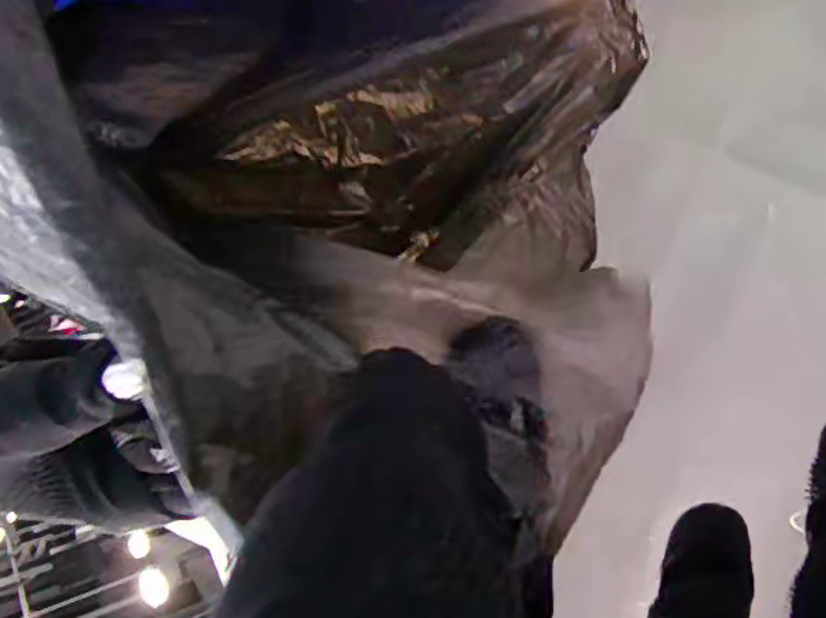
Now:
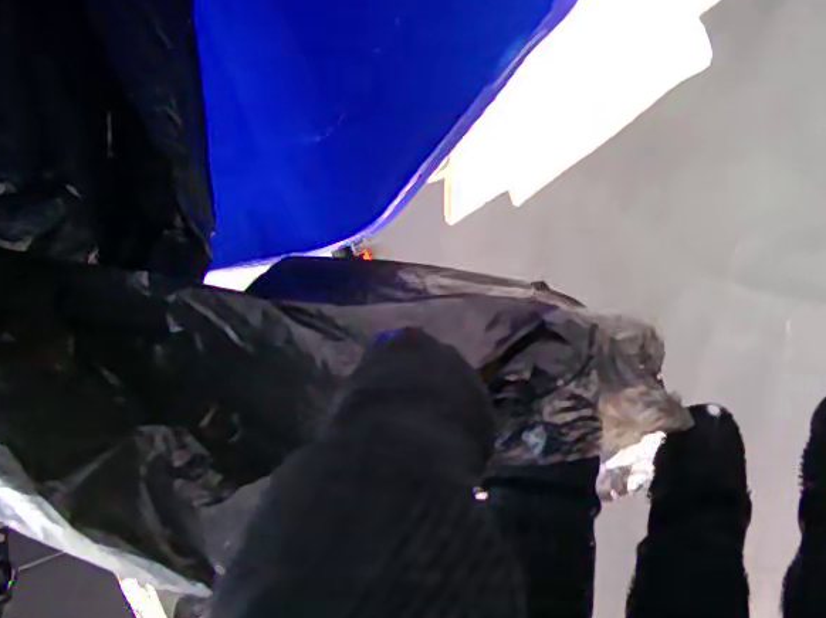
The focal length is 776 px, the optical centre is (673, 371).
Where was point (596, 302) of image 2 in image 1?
hidden
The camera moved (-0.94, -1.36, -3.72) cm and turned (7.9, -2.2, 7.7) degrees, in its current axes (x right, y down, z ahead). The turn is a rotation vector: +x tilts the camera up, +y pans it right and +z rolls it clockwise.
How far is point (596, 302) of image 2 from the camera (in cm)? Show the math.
Match in image 1: hidden, so can't triangulate
Estimated depth ≈ 82.7 cm
